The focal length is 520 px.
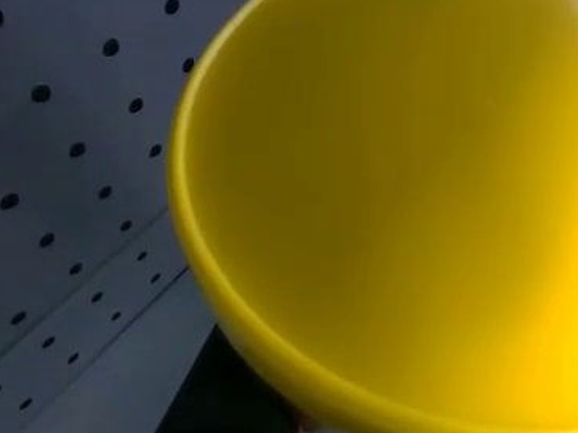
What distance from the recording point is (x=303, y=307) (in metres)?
0.06

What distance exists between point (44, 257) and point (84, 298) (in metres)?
0.03

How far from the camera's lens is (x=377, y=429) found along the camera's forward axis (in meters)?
0.05

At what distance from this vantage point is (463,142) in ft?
0.20

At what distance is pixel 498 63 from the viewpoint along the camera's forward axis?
64mm

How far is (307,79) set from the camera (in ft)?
0.22

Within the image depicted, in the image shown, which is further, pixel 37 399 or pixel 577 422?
pixel 37 399

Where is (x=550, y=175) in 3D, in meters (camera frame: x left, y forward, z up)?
(-0.031, 0.058, 0.005)

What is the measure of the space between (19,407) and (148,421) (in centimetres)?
5.5

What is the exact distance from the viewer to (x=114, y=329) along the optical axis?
0.27 m

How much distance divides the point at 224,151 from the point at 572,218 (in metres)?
0.04

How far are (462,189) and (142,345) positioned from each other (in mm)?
244

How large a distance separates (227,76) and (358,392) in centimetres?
4.2

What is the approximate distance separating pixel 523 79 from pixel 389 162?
2.1 centimetres

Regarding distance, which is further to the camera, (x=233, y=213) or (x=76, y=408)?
(x=76, y=408)

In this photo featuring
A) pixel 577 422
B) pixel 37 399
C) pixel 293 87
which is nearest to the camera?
pixel 577 422

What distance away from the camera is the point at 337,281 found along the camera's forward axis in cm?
5.6

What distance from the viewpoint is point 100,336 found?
0.869 ft

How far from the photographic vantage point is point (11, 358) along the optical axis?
22.9 cm

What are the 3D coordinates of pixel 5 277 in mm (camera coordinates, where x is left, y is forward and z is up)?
(102, 206, -23)

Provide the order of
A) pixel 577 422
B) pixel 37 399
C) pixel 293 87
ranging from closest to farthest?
pixel 577 422, pixel 293 87, pixel 37 399

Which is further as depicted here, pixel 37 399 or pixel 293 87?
pixel 37 399

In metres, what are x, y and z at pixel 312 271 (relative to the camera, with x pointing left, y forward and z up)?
(-0.003, 0.057, -0.006)
